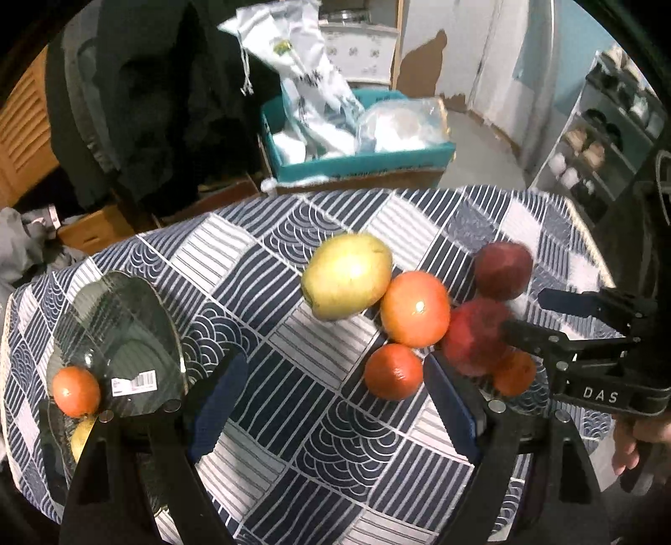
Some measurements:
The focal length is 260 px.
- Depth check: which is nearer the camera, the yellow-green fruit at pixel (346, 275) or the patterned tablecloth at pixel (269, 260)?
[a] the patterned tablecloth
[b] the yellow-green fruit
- b
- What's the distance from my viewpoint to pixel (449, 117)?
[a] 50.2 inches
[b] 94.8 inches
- a
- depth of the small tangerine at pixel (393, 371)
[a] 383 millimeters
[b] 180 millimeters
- b
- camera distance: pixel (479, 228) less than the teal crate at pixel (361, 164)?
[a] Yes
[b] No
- a
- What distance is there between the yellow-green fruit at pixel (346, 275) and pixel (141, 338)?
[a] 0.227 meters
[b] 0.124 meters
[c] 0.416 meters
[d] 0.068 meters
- a
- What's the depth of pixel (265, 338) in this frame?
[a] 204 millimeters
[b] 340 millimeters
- a
